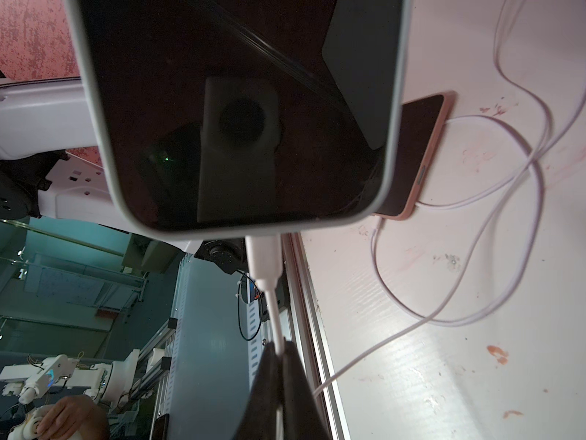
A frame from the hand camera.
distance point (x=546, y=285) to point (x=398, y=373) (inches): 5.3
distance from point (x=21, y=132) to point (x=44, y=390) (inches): 28.1
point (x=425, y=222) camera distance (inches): 10.8
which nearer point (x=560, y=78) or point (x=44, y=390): point (x=560, y=78)
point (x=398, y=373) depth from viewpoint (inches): 9.6
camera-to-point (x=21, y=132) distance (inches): 8.3
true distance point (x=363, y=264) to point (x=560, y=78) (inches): 9.3
